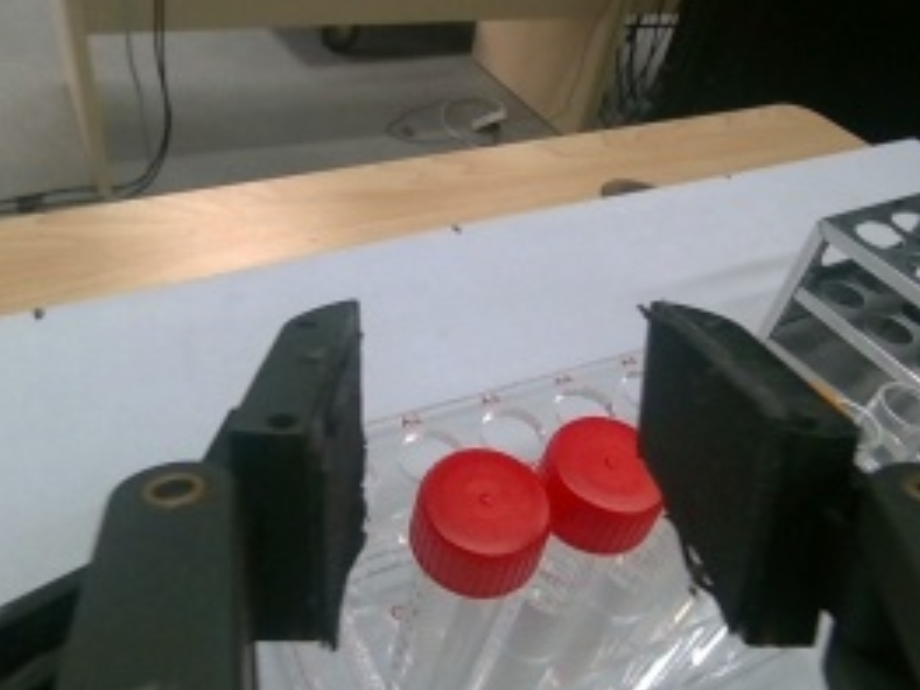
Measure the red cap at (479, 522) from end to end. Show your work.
True span ~ 2.1 cm
Endpoints: (458, 589), (502, 456)
Span in the image = sqrt((502 - 458)**2 + (589 - 456)**2) = 140 px
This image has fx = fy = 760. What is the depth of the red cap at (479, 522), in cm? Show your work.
Distance from the camera = focal length * true span / span in the image = 760 * 2.1 / 140 = 11.4 cm
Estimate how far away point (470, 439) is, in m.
0.20
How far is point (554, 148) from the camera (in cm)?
52.4
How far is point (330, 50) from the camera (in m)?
2.27
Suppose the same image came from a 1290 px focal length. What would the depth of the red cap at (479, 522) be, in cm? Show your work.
Distance from the camera = focal length * true span / span in the image = 1290 * 2.1 / 140 = 19.4 cm
